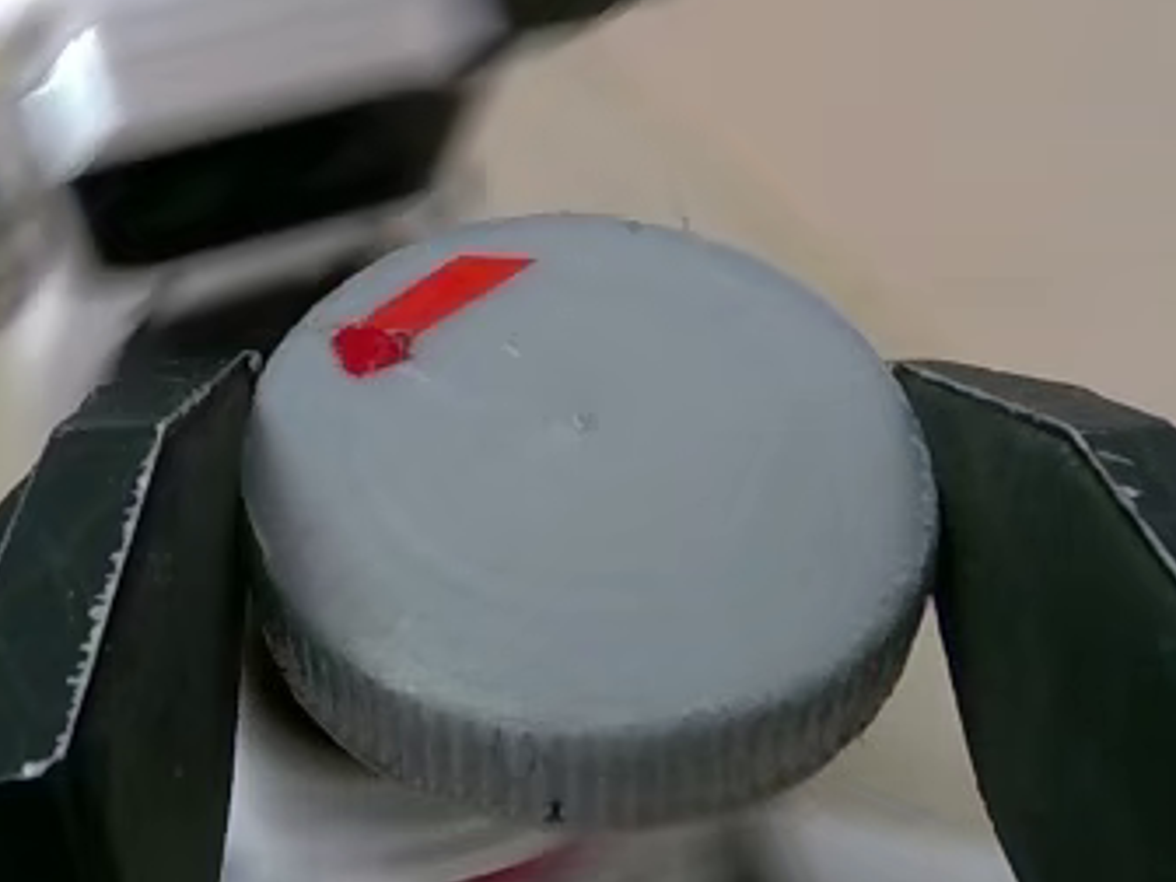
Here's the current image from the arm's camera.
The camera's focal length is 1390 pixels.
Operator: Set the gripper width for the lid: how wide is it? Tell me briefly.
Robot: About 4.4 centimeters.
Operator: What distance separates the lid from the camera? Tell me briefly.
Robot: The depth is 9.1 centimeters.
